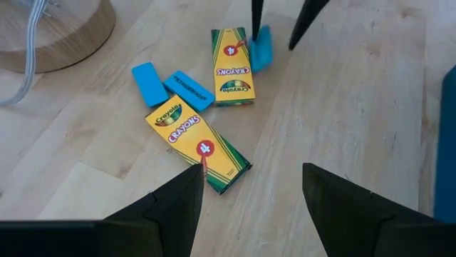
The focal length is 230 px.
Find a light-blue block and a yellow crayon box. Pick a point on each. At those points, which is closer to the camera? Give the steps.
Light-blue block: pixel (154, 93), depth ~ 22.0 cm
Yellow crayon box: pixel (203, 148), depth ~ 19.2 cm
Compare the depths: 19.2 < 22.0
Closer to the camera: yellow crayon box
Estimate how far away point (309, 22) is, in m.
0.216
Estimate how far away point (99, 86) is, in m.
0.236
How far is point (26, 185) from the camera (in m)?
0.192
